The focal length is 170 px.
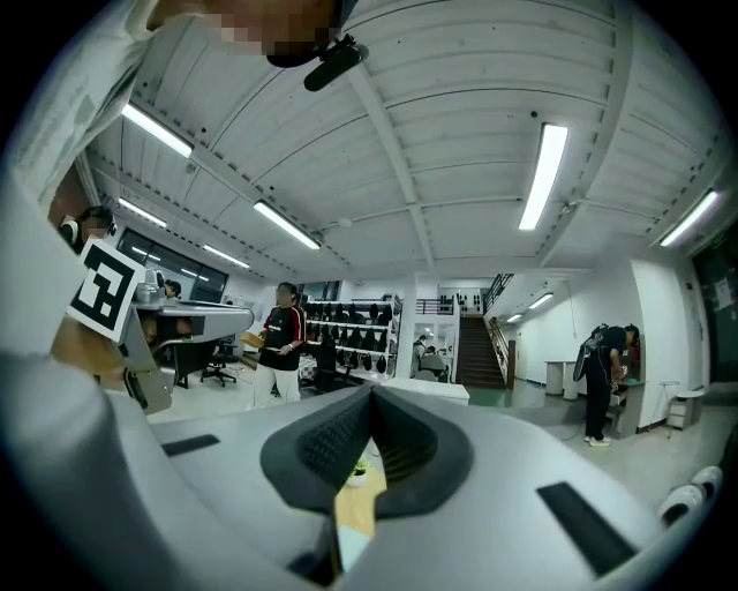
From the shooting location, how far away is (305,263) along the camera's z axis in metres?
4.32

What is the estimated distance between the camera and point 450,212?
2118 millimetres

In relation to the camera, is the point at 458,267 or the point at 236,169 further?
the point at 458,267

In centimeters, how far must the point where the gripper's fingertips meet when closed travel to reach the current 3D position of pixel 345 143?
209.5

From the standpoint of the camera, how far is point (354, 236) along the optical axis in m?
3.00

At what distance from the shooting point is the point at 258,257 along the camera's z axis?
4.18 metres

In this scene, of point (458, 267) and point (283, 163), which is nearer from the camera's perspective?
point (283, 163)

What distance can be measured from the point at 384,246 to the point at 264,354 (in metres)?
2.64

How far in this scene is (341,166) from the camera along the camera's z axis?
1.68m

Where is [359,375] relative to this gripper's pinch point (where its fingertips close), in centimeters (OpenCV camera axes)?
(-20.4, 120.9, 265.3)

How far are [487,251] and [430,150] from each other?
6.962ft

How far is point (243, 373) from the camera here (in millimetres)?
3222

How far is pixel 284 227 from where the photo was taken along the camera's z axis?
226.3 centimetres

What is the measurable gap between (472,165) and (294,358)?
2857 mm

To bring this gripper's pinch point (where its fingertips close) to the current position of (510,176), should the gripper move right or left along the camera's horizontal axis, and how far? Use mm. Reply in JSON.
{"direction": "right", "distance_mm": 1520}

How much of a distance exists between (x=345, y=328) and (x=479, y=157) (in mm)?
3124

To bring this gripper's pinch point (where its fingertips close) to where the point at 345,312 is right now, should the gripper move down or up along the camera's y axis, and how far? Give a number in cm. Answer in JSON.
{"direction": "down", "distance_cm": 18.9}

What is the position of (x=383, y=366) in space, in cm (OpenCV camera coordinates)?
(18.1, 103.9, 261.6)

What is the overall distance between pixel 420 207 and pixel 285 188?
1825 mm

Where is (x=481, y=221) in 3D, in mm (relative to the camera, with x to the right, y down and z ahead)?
(1561, -1126, 2116)

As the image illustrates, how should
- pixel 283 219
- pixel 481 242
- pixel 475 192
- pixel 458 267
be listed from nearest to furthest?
pixel 475 192 < pixel 283 219 < pixel 481 242 < pixel 458 267

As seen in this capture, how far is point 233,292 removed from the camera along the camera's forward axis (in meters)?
4.79

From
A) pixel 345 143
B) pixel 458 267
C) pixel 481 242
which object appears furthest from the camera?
pixel 458 267

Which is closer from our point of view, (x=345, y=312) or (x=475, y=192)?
(x=475, y=192)

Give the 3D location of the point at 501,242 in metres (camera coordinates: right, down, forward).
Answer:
(2.167, -0.958, 2.450)

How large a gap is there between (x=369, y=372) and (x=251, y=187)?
3.35 m

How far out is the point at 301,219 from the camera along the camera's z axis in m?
2.66
